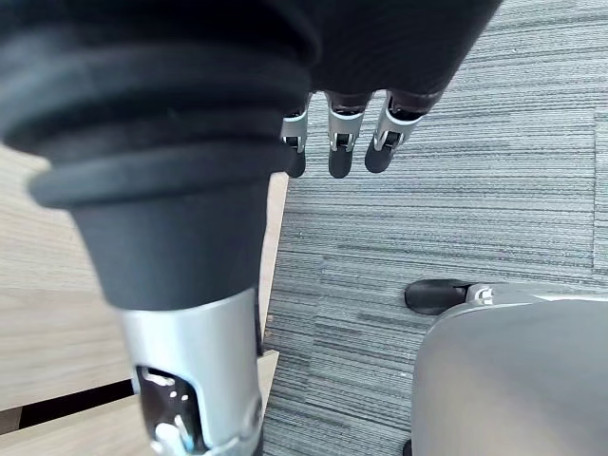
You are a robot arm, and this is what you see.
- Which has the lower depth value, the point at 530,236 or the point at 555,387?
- the point at 555,387
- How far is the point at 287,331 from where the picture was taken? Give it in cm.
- 63.0 cm
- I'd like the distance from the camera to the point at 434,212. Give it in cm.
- 57.0 cm
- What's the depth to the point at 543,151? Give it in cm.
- 51.8 cm
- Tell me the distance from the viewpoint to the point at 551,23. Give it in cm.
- 54.7 cm
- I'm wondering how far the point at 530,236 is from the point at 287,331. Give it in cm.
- 50.4 cm
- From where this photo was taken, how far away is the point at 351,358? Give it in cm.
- 57.3 cm
